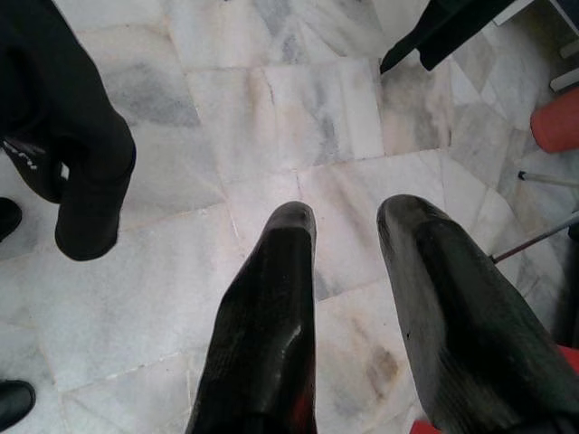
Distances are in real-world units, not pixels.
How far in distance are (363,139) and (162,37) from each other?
54.4 centimetres

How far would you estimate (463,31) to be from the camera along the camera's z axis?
2.807ft

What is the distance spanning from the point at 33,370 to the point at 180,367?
9.24 inches

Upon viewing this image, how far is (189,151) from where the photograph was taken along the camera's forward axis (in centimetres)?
76.7

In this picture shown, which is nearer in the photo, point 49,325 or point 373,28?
point 49,325

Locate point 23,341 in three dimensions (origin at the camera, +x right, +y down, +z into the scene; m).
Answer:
(-0.438, 0.210, 0.590)

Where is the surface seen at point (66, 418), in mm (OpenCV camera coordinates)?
(-369, 338, 594)

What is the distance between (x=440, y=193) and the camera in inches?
41.76

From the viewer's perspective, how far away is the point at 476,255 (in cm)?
6.7

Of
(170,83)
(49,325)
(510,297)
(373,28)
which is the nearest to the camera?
(510,297)

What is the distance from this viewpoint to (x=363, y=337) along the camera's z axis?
85.4 cm

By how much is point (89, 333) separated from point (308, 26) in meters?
0.89

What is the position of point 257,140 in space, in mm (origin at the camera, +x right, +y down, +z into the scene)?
(-77, -167, 839)

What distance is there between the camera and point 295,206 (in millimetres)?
99

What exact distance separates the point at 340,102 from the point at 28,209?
0.74 meters

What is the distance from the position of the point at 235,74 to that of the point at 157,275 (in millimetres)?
488

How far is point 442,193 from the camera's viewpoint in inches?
41.95

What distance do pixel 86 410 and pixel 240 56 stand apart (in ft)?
2.58

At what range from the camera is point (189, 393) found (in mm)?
672

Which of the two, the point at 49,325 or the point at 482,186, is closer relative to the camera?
the point at 49,325

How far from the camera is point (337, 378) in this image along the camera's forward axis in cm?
80.8

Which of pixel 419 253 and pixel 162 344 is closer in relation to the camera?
pixel 419 253

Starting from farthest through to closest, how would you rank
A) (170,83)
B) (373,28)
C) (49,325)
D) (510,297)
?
1. (373,28)
2. (170,83)
3. (49,325)
4. (510,297)
